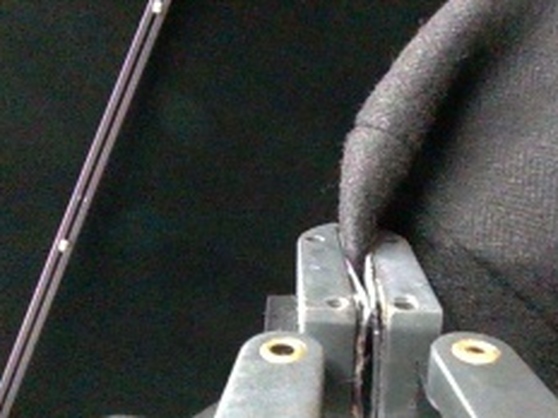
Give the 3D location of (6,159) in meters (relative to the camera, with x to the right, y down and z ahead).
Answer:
(-0.518, -0.093, 1.021)

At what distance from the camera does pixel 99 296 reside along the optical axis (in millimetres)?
1111

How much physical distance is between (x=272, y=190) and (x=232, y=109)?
0.196 m

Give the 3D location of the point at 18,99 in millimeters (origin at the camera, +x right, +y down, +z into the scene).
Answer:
(-488, -204, 1010)

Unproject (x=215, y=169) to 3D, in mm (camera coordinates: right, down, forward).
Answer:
(-134, -83, 1127)

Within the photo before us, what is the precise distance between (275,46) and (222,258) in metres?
0.467

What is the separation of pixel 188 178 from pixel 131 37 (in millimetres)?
296

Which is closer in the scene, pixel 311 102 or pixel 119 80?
pixel 119 80

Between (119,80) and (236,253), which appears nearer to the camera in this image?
(119,80)

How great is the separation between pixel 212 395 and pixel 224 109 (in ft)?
2.149

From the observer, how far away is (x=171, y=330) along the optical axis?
3.813 feet

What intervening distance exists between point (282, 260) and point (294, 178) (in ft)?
0.619

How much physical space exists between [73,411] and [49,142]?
585 millimetres

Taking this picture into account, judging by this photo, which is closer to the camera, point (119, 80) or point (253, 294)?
point (119, 80)

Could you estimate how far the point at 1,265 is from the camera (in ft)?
3.438

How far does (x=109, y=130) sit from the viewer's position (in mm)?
1042

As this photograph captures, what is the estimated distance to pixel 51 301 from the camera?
105.9cm

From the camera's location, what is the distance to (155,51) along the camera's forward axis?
1059mm

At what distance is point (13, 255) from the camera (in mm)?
1050

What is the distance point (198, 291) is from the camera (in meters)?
1.162

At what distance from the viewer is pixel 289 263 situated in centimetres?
120.1
